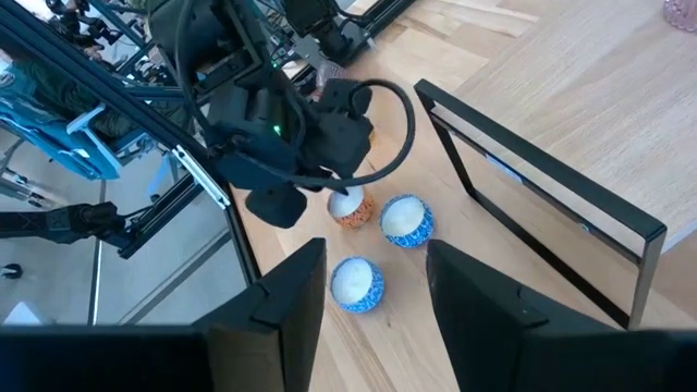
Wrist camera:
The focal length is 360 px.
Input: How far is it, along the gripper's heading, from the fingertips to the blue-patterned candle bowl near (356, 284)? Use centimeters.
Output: 24.6
